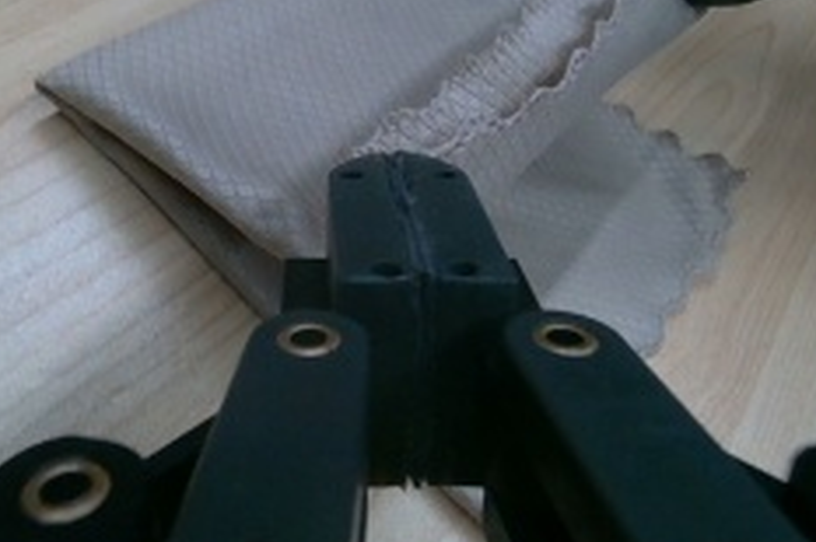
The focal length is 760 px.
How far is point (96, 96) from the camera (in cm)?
16.1
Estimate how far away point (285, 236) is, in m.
0.137
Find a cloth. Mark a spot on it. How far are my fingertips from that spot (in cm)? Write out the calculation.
Where the fingertips would meet: pixel (380, 226), depth ≈ 11.4 cm
Cloth: pixel (411, 43), depth ≈ 19.9 cm
Forward = object depth − fingertip depth = 19.9 − 11.4 = 8.5 cm
Right of the fingertips ≈ 1.5 cm
Down from the fingertips ≈ -4.2 cm
Straight-line distance = √(forward² + right² + down²) = √(8.5² + 1.5² + (-4.2)²) = 9.6 cm
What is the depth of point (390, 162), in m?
0.120
